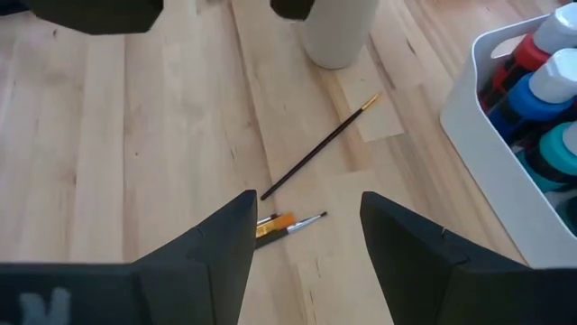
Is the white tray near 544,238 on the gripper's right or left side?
Right.

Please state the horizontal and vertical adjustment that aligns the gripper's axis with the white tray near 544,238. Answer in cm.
17 centimeters right, 6 centimeters down.

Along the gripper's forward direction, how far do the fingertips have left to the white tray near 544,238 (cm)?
~7 centimeters.

